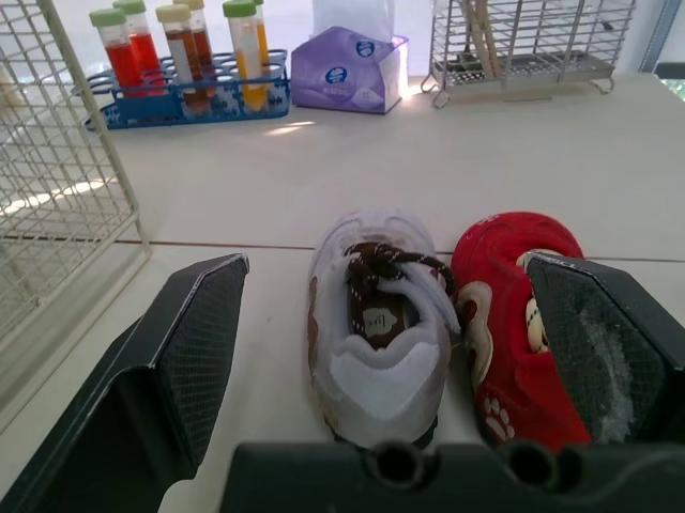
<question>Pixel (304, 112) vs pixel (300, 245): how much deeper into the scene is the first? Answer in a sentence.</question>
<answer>In this image, pixel (304, 112) is behind pixel (300, 245) by roughly 9.1 inches.</answer>
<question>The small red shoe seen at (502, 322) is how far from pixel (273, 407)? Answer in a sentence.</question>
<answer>In the real scene, pixel (273, 407) and the small red shoe seen at (502, 322) are separated by 4.3 inches, point to point.</answer>
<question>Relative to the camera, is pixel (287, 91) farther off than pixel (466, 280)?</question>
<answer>Yes</answer>
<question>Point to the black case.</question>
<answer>I don't see any black case in this image.</answer>
